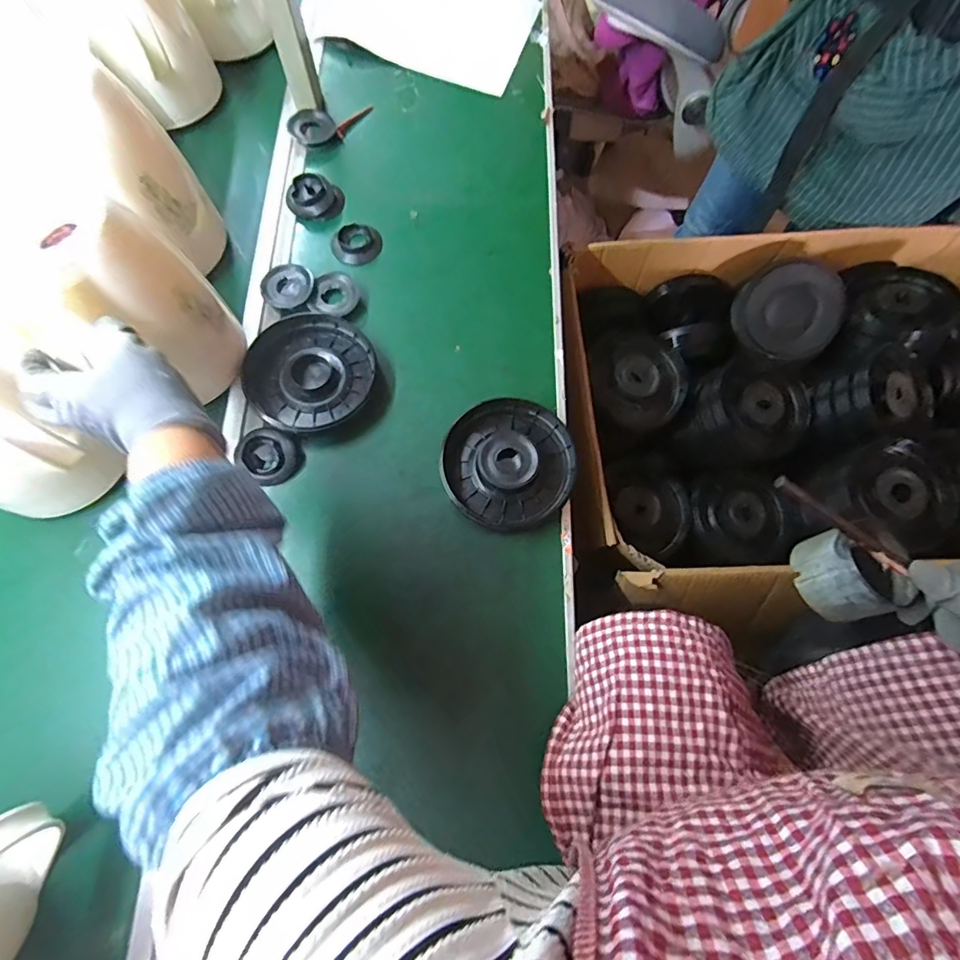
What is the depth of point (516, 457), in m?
0.513
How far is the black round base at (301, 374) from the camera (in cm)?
55.6
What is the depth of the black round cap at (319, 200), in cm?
62.8
